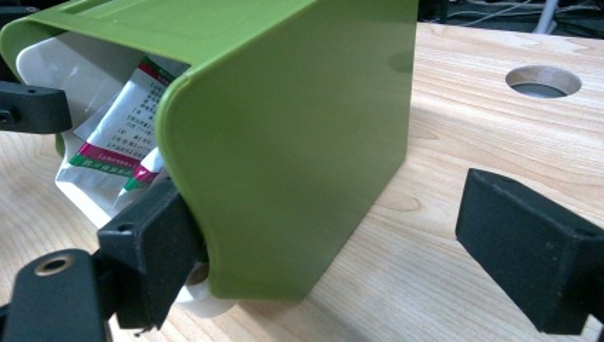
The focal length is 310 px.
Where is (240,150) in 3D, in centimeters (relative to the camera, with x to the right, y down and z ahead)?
(-1.7, -0.6, 8.5)

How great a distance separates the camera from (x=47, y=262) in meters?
0.058

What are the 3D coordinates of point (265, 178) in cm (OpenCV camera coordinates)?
(-1.1, 0.3, 9.8)

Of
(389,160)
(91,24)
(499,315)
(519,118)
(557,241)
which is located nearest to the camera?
(557,241)

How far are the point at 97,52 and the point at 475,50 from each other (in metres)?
0.313

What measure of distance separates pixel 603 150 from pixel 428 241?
0.129 meters

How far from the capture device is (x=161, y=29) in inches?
3.83

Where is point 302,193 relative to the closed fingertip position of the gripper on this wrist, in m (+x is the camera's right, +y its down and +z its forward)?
(-0.008, 0.002, 0.006)

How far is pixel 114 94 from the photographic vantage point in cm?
16.8

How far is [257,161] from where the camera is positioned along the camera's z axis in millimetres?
92

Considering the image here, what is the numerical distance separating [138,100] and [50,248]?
137 mm

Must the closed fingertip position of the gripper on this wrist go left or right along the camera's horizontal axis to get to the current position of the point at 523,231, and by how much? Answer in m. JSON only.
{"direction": "right", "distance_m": 0.042}

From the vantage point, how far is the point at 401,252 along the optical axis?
166 millimetres

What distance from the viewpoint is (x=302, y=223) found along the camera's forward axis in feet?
0.416

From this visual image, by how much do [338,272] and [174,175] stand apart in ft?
0.386

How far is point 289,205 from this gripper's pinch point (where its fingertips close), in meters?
0.015

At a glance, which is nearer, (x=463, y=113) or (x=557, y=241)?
(x=557, y=241)

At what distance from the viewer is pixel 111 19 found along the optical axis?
0.361 ft

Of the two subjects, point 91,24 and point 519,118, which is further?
point 519,118

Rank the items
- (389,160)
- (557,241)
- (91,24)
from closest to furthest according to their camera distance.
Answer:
(557,241) → (91,24) → (389,160)

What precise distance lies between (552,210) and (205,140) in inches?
3.16

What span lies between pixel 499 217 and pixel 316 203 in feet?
0.224

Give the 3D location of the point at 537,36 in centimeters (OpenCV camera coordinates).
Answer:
(22.9, -13.0, 29.8)

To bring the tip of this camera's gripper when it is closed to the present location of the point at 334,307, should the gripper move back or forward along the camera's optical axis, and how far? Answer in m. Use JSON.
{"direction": "forward", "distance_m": 0.040}

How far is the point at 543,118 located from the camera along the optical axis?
0.713ft

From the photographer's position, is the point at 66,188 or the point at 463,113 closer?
the point at 66,188

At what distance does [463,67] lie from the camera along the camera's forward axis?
0.921ft
